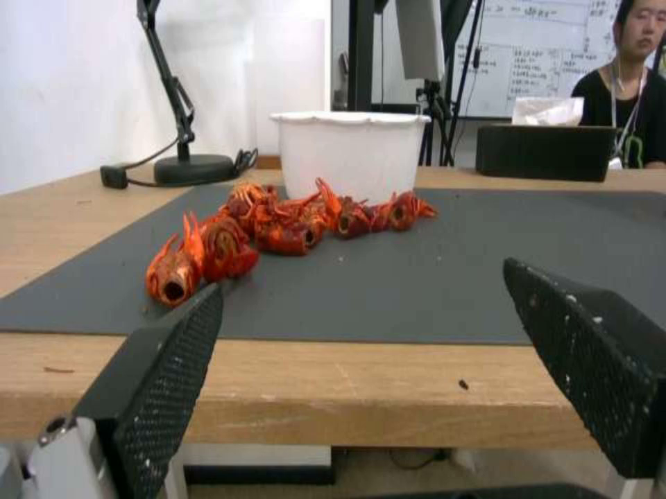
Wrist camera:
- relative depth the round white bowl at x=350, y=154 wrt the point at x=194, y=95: -35.5 cm
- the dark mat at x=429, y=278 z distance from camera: 27.6 cm
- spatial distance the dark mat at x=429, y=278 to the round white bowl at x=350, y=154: 16.8 cm
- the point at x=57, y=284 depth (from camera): 26.5 cm
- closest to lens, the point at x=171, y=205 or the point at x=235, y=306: the point at x=235, y=306
